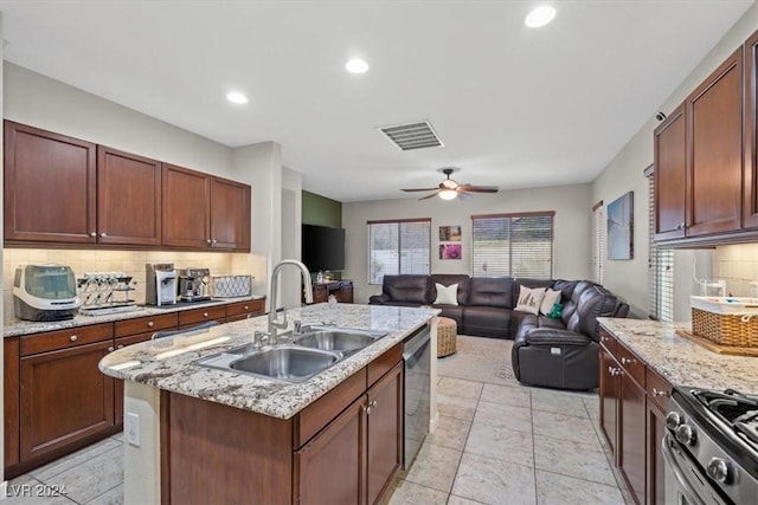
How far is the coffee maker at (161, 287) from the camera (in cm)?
305.7
